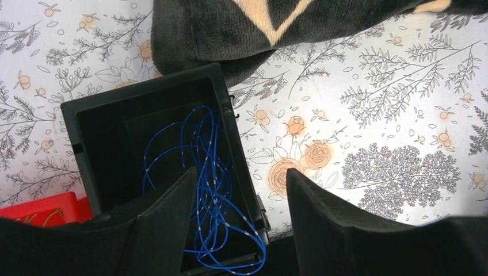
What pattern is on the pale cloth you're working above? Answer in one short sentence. It has a print of flowers and leafy sprigs.
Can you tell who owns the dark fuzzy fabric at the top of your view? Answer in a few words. No, the photo can't show that.
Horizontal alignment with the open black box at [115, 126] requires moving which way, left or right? left
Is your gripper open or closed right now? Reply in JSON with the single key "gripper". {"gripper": "open"}
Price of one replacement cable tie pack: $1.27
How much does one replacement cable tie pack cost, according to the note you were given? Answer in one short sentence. One replacement cable tie pack costs $1.27.
